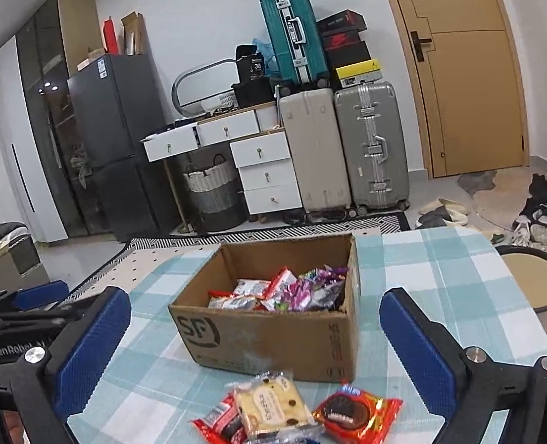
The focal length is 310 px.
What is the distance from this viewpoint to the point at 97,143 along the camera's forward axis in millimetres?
2042

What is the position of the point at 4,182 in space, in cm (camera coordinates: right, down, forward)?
(-307.9, -41.0, 244.4)

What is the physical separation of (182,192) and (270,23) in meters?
1.388

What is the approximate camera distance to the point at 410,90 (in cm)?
185.8

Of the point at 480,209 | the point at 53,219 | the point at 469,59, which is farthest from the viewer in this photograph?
the point at 53,219

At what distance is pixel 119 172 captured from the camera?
2099mm

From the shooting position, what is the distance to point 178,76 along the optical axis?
86.31 inches

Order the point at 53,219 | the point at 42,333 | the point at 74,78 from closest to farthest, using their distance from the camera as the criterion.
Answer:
the point at 42,333 → the point at 74,78 → the point at 53,219

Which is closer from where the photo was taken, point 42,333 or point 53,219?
point 42,333

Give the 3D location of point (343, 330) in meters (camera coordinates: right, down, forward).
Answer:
(0.062, 0.095, 0.250)

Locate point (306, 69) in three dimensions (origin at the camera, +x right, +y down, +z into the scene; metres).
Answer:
(0.197, -0.864, 1.567)

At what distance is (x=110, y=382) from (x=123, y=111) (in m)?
2.056

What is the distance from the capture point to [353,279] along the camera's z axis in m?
0.302

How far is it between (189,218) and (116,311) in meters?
2.316

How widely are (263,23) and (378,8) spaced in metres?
0.858

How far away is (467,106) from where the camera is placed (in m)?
1.785

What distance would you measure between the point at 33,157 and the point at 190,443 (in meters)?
3.302

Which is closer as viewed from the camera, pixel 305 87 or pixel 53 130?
pixel 305 87

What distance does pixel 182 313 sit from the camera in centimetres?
31.0

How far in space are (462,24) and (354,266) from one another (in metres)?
2.313

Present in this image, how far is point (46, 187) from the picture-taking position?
2461 mm

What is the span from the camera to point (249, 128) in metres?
1.755

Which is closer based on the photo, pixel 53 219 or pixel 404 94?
pixel 404 94
